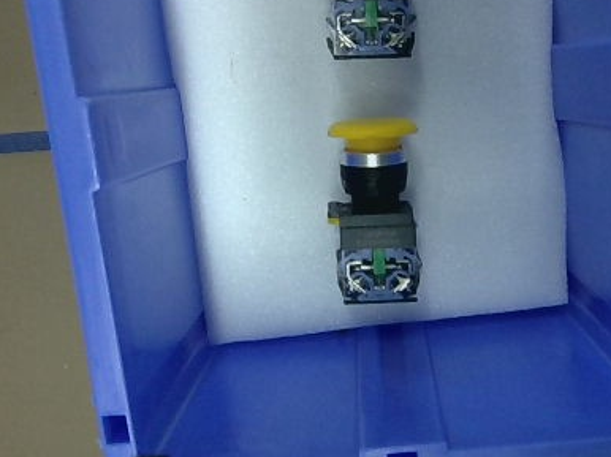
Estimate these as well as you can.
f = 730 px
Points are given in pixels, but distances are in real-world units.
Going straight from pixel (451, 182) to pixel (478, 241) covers 31 millimetres.
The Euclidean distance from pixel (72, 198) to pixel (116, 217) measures 21 millimetres.
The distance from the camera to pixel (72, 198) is 239 millimetres.
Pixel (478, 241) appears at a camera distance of 339 millimetres.
